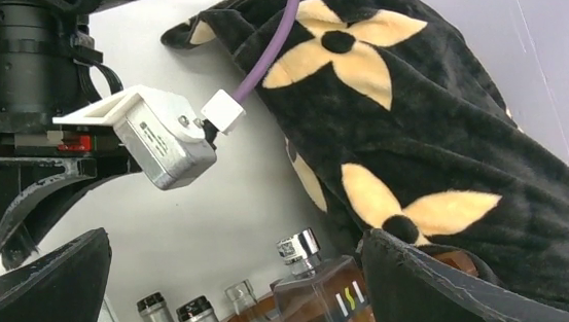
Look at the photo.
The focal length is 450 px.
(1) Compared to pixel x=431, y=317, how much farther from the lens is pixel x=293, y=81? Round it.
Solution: About 38 cm
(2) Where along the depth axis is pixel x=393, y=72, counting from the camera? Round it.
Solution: About 44 cm
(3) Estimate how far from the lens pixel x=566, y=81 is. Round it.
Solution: About 57 cm
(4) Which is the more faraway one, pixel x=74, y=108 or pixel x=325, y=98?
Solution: Pixel x=325, y=98
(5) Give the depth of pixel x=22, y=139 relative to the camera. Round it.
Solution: About 22 cm
